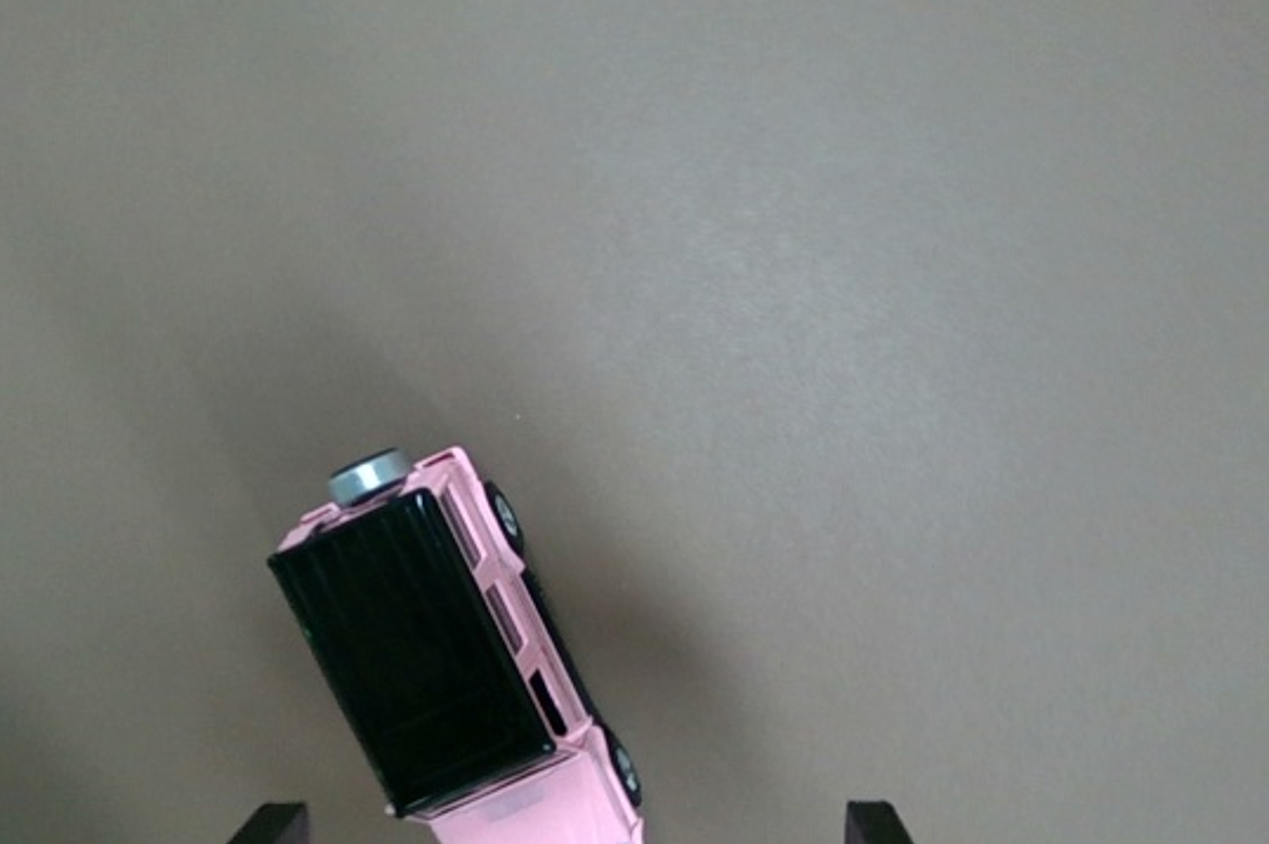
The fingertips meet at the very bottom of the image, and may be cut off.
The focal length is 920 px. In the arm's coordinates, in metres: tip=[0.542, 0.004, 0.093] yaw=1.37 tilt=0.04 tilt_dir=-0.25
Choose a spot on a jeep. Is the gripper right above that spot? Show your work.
Jeep: pixel (463, 675)
Going straight down, the gripper lands at: (602, 643)
Offset right in the image ≈ -0.031 m
Offset up in the image ≈ 0.008 m, ignoring height (the point only appears below the landing spot because of the viewpoint)
Image right, in the arm's axes = (cos(yaw), sin(yaw)) = (cos(1.37), sin(1.37)) = (0.199, 0.980)
Image up, in the arm's axes = (-sin(yaw), cos(yaw)) = (-0.980, 0.199)
Move = offset right · image right + offset up · image up = -0.031 · (0.199, 0.980) + 0.008 · (-0.980, 0.199) = (-0.014, -0.029) m
New position = tip + move = (0.542, 0.004) + (-0.014, -0.029) = (0.528, -0.025) m
Length of the move = √((-0.014)² + (-0.029)²) = 0.032 m
Lined up (within 0.02 m)? 0.032 ≥ 0.02, so no
